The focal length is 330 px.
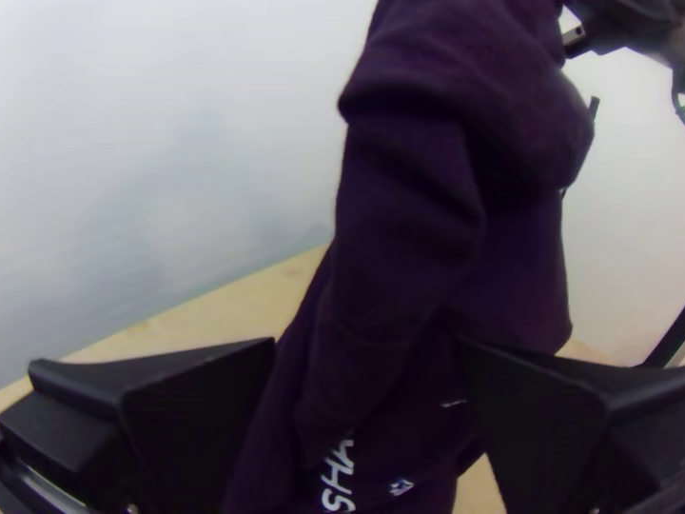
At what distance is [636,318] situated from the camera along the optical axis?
3.248 ft

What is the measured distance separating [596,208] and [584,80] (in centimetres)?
54.3

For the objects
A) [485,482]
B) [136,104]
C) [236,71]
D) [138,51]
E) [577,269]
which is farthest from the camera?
[577,269]

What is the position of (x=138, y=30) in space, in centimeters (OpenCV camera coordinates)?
(-30.6, -33.0, 32.5)

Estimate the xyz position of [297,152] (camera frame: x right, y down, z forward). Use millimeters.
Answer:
(-105, -238, 720)

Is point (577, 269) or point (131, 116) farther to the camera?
point (577, 269)

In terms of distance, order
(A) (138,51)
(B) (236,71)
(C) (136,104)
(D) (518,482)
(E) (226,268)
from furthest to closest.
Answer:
(E) (226,268), (B) (236,71), (C) (136,104), (A) (138,51), (D) (518,482)

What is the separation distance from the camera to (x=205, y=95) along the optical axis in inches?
18.94

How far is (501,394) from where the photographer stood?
7.3 cm

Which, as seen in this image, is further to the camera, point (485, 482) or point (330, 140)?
point (330, 140)

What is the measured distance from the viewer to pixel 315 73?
2.079ft

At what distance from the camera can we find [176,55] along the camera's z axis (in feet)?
1.306

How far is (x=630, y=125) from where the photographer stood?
80.4cm

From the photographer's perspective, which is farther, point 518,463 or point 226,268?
point 226,268

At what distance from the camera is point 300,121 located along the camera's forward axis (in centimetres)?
67.8

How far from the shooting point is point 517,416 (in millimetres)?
66

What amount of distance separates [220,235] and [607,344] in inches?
63.89

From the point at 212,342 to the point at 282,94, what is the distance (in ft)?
1.588

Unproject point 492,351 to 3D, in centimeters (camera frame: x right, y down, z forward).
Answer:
(4.0, 2.6, 7.9)

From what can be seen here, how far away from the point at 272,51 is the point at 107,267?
49.5cm

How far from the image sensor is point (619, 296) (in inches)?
41.10

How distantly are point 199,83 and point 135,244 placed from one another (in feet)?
0.975

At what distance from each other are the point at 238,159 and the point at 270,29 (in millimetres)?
265
